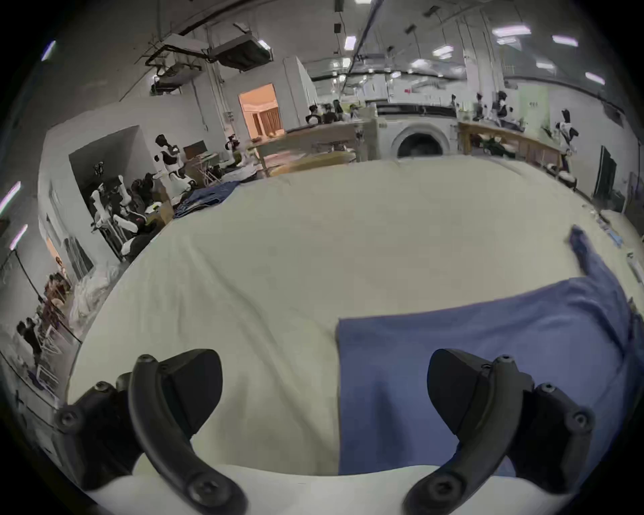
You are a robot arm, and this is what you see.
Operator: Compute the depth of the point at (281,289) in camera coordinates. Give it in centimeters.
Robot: 23.4 centimeters
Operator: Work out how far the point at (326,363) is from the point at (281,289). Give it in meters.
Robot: 0.112 meters
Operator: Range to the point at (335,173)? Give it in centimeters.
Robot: 55.2 centimeters
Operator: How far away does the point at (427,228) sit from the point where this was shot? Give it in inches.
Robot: 10.6 inches
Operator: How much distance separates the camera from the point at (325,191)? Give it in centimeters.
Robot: 44.7 centimeters
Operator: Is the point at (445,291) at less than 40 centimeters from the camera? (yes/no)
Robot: yes
